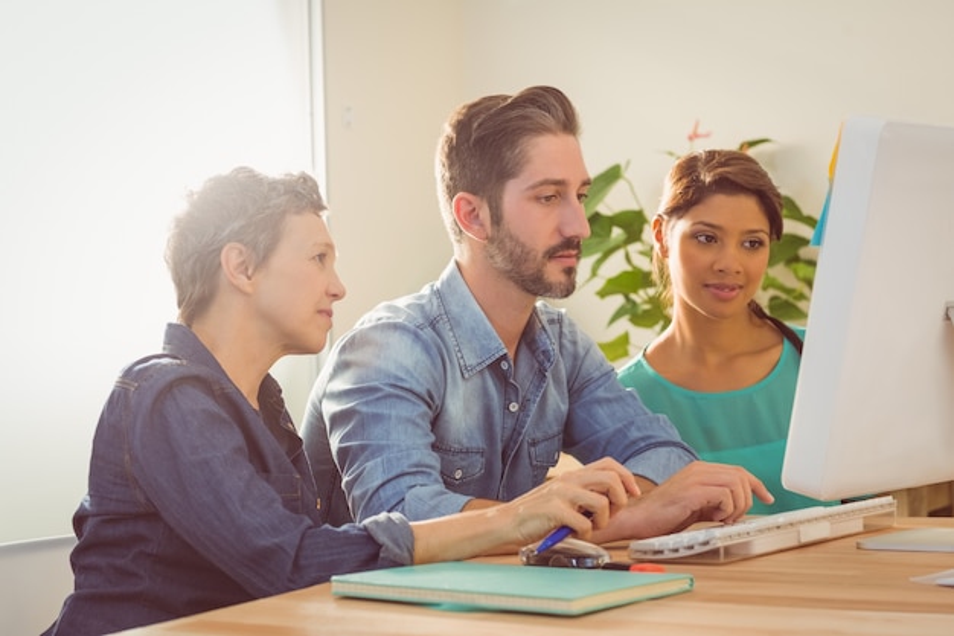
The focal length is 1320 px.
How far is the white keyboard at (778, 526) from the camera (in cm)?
150.8
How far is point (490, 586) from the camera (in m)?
1.190
